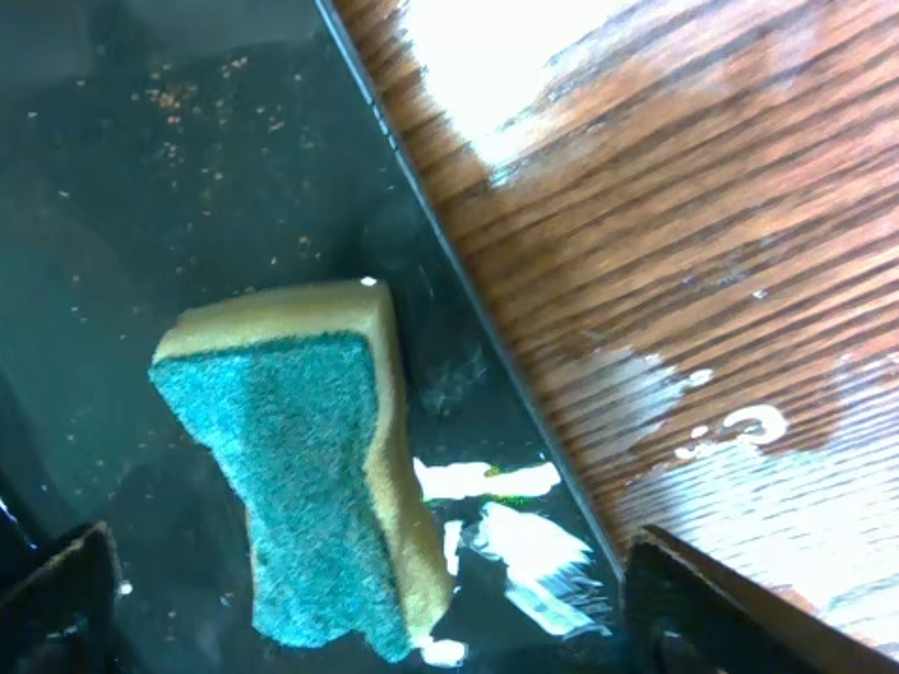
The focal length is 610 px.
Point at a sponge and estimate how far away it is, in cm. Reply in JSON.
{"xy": [274, 373], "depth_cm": 13.3}
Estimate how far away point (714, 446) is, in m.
0.146
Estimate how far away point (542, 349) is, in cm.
14.8
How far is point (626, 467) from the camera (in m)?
0.154
